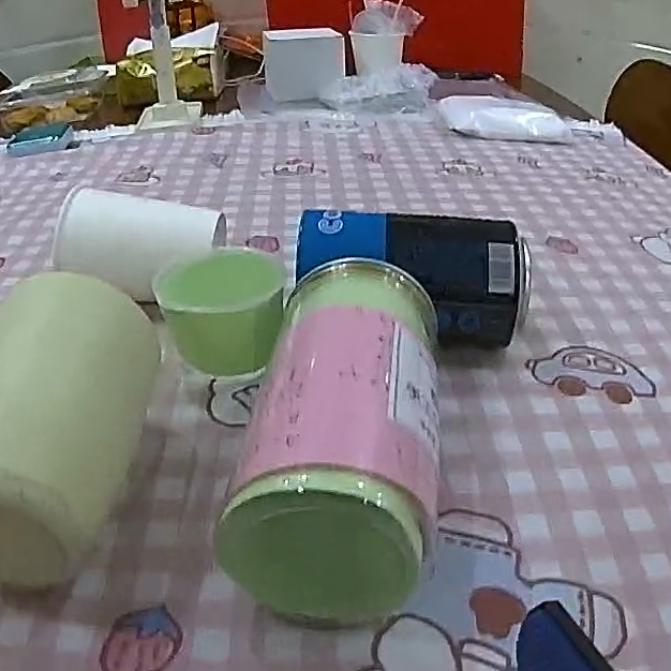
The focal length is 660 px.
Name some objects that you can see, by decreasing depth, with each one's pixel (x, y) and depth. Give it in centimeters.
white box: [299, 63], 74.2 cm
white paper cup: [373, 53], 73.9 cm
white plastic bag: [403, 88], 66.8 cm
white plastic bag: [495, 118], 61.4 cm
white paper cup: [123, 241], 34.7 cm
small green cup: [222, 310], 29.2 cm
blue and black can: [474, 272], 28.9 cm
green jar with pink label: [328, 517], 18.1 cm

